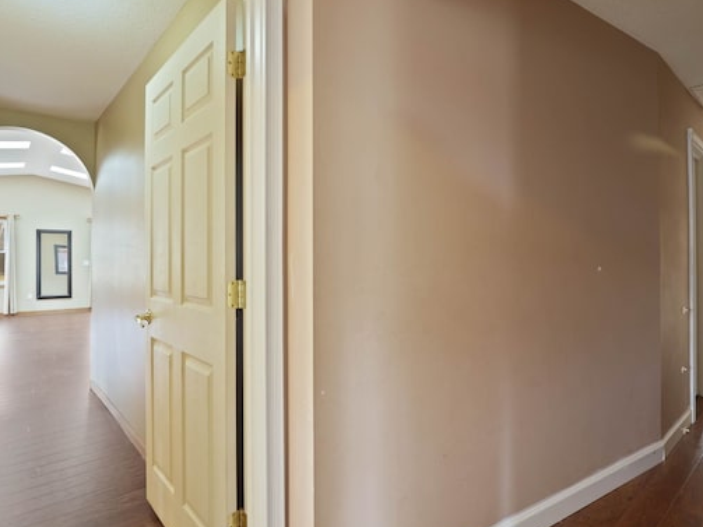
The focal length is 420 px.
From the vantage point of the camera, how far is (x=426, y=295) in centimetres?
151

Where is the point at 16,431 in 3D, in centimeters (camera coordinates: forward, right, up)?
(286, -237, -118)

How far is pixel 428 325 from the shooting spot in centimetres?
152

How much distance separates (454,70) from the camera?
5.21ft

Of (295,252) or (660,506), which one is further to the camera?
(660,506)

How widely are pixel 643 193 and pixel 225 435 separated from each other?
259cm

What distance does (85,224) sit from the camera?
368 inches

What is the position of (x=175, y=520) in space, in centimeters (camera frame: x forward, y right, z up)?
(174, -74, -108)

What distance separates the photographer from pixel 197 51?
5.11 feet

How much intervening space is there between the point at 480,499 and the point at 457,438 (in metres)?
0.31

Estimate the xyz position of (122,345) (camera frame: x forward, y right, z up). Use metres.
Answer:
(2.95, -1.65, -0.59)

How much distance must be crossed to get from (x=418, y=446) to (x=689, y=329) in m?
2.73

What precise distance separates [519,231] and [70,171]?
8.62 meters

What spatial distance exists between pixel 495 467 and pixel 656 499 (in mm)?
1108

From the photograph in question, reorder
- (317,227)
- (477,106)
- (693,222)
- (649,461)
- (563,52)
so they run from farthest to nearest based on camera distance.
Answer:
(693,222) → (649,461) → (563,52) → (477,106) → (317,227)

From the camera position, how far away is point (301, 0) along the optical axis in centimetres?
126

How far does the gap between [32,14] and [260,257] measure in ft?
6.74

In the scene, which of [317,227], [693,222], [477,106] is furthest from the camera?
[693,222]

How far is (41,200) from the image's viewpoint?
8.74 m

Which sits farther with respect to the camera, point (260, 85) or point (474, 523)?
point (474, 523)

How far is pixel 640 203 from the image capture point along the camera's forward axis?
2492 millimetres

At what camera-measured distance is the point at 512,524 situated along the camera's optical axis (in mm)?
1792

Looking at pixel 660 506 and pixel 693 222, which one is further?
pixel 693 222
